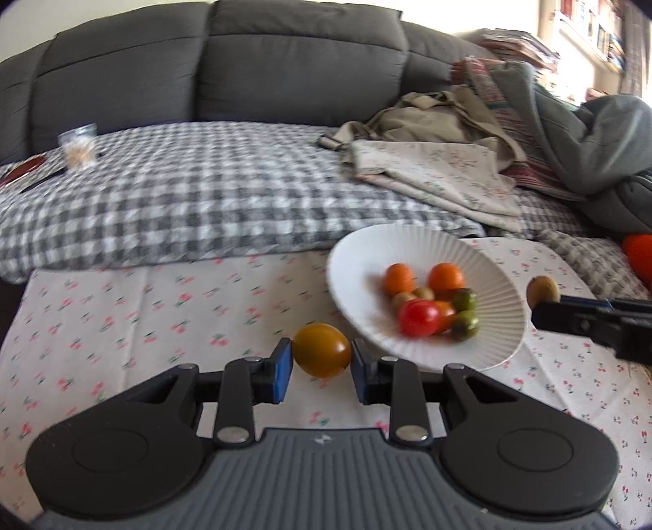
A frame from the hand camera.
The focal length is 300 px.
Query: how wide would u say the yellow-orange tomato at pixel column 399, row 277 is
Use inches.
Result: 1.3 inches
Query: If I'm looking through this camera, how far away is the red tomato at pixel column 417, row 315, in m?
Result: Roughly 0.248 meters.
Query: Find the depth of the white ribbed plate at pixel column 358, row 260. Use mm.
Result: The camera is 326 millimeters from the white ribbed plate at pixel column 358, row 260.
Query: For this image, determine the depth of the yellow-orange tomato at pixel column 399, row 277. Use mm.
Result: Close to 299 millimeters.
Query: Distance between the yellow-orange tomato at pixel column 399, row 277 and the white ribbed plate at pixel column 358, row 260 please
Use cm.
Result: The distance is about 5.0 centimeters.
